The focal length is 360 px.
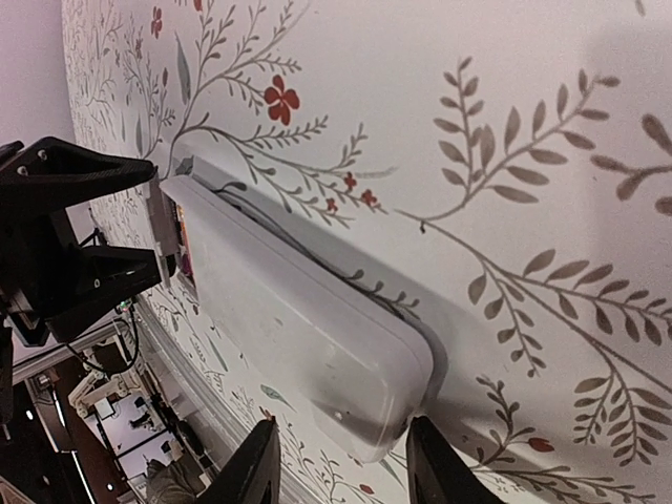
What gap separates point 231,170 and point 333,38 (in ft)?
0.218

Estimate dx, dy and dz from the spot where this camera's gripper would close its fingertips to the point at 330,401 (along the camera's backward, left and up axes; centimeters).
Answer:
(0.0, 0.3, 1.1)

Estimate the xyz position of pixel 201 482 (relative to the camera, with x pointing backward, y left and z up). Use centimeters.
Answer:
(-226.5, 107.1, -181.9)

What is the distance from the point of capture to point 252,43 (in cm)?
9.0

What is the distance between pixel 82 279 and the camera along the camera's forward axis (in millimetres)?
166

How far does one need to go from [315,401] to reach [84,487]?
597.1 cm

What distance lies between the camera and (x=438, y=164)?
0.216ft

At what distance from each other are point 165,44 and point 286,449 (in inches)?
9.48

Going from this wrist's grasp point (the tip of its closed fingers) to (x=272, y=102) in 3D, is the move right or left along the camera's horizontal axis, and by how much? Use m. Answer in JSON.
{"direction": "left", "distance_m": 0.019}

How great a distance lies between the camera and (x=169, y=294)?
27.0 cm

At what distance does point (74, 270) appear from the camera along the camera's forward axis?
0.546 ft

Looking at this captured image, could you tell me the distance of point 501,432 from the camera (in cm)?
7.7

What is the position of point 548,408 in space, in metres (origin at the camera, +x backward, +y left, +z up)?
(-0.065, -0.047, -0.035)

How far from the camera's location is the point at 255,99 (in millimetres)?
99

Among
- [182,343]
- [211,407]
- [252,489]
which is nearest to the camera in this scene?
[252,489]

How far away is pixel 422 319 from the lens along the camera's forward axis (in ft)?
0.273

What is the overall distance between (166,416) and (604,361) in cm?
413.8

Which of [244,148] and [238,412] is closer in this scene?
[244,148]

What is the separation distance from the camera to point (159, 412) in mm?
3246

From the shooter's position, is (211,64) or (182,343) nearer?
(211,64)

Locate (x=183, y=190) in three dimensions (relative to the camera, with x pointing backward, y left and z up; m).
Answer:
(-0.131, 0.061, 0.023)

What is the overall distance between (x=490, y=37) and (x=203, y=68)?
0.340ft

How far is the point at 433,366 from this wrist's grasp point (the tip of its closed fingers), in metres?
0.033

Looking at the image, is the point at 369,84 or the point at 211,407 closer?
the point at 369,84

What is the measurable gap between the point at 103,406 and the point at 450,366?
455.3cm

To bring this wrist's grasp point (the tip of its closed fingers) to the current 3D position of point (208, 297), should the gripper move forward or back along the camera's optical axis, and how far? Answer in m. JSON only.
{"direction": "forward", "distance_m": 0.045}

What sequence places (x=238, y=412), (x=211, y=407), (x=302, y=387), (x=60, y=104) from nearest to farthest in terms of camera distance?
(x=302, y=387)
(x=238, y=412)
(x=211, y=407)
(x=60, y=104)
